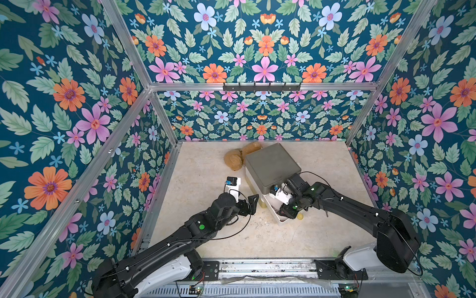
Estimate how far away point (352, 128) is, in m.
1.168
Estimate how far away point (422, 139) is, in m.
0.732
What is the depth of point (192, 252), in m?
0.678
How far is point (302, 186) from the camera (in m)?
0.666
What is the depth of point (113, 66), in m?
0.737
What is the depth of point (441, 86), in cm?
65.4
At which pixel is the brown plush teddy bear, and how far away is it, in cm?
(235, 159), 99.3 cm
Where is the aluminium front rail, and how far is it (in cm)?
(243, 278), 73.5 cm
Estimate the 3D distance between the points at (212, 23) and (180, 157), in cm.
75.2
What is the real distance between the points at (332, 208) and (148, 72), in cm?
102.2
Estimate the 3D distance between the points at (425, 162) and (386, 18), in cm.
60.2
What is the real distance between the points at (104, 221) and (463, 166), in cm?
128.2
